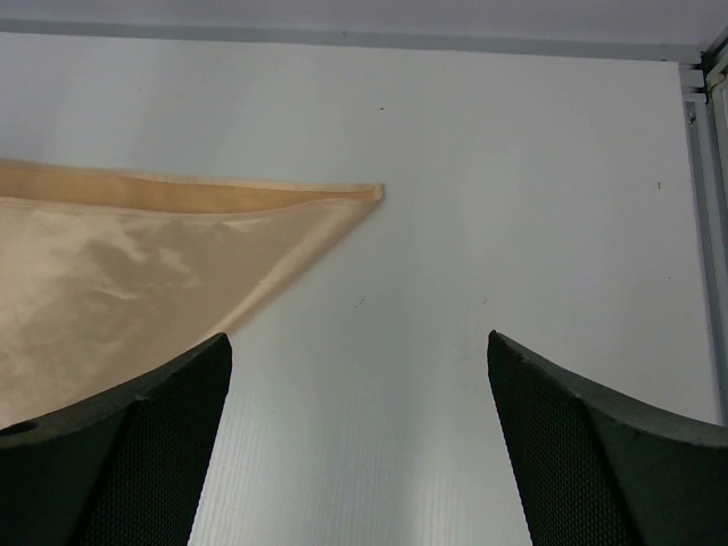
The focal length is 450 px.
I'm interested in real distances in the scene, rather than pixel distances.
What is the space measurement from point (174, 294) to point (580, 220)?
373 millimetres

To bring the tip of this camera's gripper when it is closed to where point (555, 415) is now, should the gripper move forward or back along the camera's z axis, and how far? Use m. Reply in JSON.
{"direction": "back", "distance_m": 0.054}

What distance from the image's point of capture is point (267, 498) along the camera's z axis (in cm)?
34.5

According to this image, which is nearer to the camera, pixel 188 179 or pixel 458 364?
pixel 458 364

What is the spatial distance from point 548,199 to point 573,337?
0.127 m

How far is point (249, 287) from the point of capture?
39.9 centimetres

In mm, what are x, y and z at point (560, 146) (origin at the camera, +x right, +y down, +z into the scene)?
(190, -123, 423)

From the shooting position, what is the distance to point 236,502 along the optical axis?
0.346m

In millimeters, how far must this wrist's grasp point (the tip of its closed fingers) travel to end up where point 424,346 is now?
235

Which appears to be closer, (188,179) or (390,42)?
(188,179)

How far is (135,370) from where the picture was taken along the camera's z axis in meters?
0.382

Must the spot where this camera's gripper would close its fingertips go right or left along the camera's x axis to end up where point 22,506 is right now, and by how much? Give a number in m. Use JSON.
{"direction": "left", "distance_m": 0.043}

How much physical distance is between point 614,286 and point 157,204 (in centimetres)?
42.6

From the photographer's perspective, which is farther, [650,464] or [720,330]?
[720,330]

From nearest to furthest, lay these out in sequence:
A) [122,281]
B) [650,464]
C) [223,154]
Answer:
[650,464] < [122,281] < [223,154]

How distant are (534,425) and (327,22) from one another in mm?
495

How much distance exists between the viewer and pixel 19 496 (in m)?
0.057

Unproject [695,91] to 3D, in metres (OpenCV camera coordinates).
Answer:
(0.334, -0.183, 0.440)

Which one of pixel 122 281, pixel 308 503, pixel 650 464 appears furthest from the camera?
pixel 122 281

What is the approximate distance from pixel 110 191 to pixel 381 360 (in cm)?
31.4

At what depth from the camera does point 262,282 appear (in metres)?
0.399

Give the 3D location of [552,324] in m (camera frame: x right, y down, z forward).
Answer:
(0.160, 0.042, 0.372)

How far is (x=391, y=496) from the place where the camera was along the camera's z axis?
340mm

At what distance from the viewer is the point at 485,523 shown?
33.1 centimetres

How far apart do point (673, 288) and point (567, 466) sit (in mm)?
364

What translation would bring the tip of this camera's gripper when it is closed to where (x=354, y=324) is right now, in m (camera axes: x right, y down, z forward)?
(-0.005, 0.023, 0.234)

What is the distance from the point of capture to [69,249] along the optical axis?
0.422 meters
